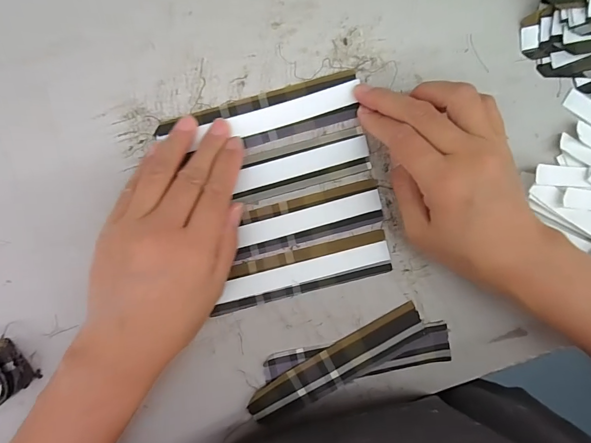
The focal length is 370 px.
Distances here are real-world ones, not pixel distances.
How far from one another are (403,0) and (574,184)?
0.605 ft

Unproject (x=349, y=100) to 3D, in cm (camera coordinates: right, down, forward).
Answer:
(3.7, -8.5, 25.9)

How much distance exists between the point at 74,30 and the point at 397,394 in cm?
33.6

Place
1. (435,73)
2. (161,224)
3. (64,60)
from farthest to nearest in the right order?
(435,73), (64,60), (161,224)

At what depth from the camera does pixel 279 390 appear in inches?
10.85

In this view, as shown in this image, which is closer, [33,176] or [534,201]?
[33,176]

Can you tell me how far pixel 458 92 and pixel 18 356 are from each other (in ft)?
1.097

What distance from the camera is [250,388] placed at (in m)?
0.274

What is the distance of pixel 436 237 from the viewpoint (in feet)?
0.783

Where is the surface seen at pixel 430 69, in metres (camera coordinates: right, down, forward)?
(0.095, -0.107, 0.261)

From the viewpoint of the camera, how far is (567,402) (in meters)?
0.440

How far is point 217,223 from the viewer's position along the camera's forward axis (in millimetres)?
226

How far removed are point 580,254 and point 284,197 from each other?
197mm

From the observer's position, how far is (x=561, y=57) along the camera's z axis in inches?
10.25

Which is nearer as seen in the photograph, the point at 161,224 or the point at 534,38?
the point at 161,224

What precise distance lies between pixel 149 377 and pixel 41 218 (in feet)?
0.429

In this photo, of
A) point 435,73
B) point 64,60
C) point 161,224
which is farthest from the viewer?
point 435,73

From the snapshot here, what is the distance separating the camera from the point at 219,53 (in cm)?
24.7

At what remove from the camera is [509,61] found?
0.268 meters

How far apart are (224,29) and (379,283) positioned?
8.16 inches

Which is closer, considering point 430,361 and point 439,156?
point 439,156

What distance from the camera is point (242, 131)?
0.818ft

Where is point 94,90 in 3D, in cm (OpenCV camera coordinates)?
(-13.0, -8.5, 24.1)
